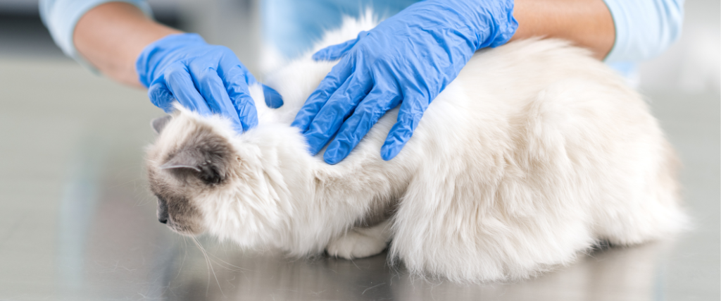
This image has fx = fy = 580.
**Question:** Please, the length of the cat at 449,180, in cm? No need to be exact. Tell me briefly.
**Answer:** Around 40 cm long.

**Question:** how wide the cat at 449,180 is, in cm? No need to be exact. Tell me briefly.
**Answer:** Best guess: 21 cm.

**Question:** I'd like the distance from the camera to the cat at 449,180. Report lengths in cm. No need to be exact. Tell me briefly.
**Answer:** About 44 cm.

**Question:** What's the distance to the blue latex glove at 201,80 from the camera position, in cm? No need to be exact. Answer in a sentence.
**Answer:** The camera is 48 cm from the blue latex glove at 201,80.

